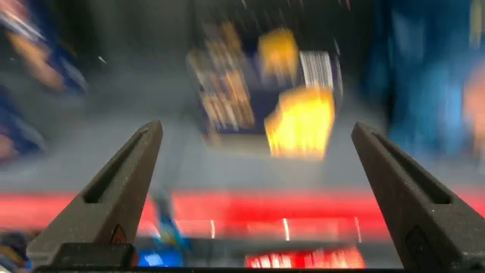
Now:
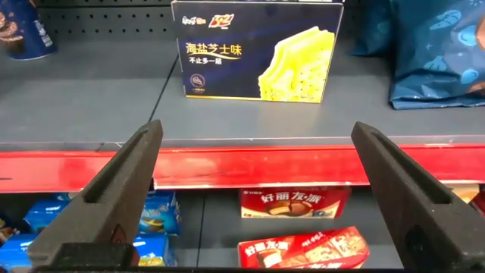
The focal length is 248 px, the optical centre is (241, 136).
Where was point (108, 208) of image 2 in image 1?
on the gripper
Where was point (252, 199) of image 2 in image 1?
hidden
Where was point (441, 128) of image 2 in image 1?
hidden
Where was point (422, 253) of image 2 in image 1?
on the gripper
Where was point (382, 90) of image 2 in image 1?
hidden
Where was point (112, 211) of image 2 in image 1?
on the gripper
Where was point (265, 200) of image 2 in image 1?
hidden
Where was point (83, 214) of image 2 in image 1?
on the gripper
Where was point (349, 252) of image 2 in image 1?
out of view
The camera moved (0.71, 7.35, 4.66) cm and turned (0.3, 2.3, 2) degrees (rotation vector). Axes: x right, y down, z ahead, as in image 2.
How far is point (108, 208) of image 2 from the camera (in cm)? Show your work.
Same point in image 1: it moves with the camera, so can't triangulate
Depth ≈ 7.4 cm
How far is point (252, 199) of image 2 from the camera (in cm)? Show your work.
Same point in image 1: hidden, so can't triangulate
Depth ≈ 62.4 cm
